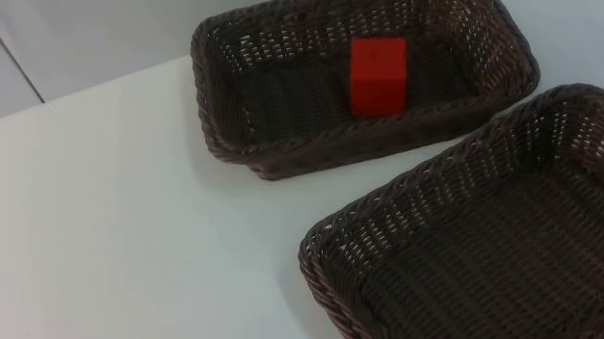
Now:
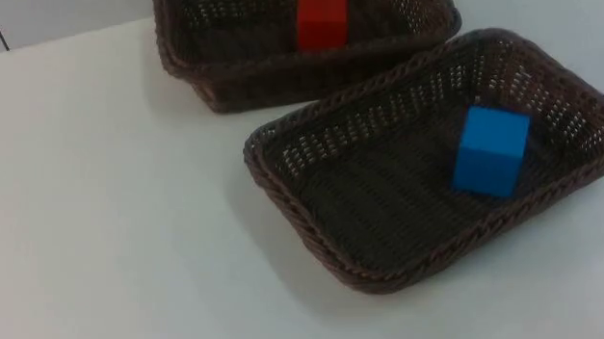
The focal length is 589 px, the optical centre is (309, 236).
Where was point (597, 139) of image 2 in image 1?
out of view
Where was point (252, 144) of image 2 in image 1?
[308, 247]
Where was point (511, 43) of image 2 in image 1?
[598, 103]
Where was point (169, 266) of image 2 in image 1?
out of view
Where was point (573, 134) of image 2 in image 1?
out of view
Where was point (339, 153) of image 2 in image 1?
[403, 238]
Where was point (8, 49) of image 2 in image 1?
[43, 102]
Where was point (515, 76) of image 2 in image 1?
[603, 139]
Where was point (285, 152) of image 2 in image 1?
[343, 247]
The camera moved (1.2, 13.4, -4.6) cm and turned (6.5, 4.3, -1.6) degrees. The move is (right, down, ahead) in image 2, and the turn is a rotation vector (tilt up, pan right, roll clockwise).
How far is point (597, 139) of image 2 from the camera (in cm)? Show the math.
Same point in image 1: out of view, so can't triangulate
Depth by eye ≈ 50.8 cm
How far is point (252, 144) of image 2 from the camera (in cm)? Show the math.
Same point in image 1: (308, 247)
Lens distortion: small
Corrected for the turn = (308, 247) rotated by (-6.5, -4.3, 1.6) degrees = (262, 314)
Shift in y = 314 - 144 = 170 px
Pixels from centre = 314 - 236 = 78 px
Depth = (focal length · move down - pixels from centre · move ahead) / shift = (589 · 13.4 - 78 · (-4.6)) / 170 = (7892.6 - (-358.8)) / 170 = 8251.4 / 170 = 48.5 cm
